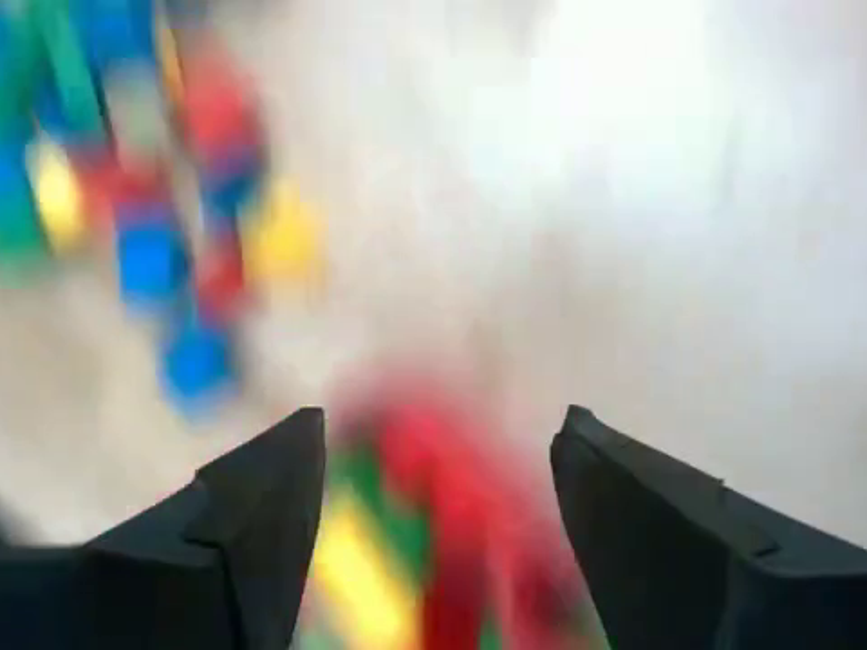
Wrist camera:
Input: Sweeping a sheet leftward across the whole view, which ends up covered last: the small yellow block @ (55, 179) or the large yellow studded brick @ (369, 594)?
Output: the small yellow block
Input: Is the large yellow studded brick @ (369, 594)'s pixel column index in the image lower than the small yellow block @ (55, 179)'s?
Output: no
